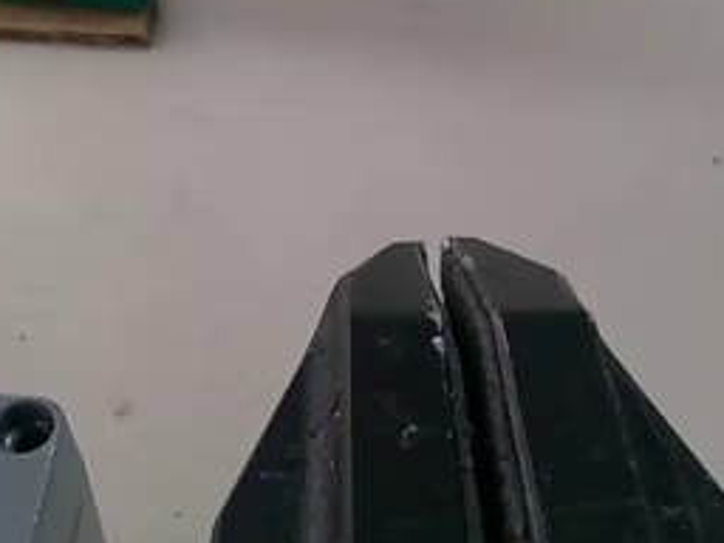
How far from the camera would you say pixel (431,366) is in millimeters?

75

Farther one, pixel (711,261) or pixel (615,436)?

pixel (711,261)

Is pixel (595,380) nearer the camera than pixel (137,275) is?

yes

Can you measure pixel (711,261) to pixel (595,380) in millimeters?

171

From where this photo was taken, how far away is pixel (479,270) in millimeters?

85

Find the depth of pixel (18,244). In millimeters, please.

228

what is distance between pixel (615,436) and pixel (137,275)
In millimeters, please.

166

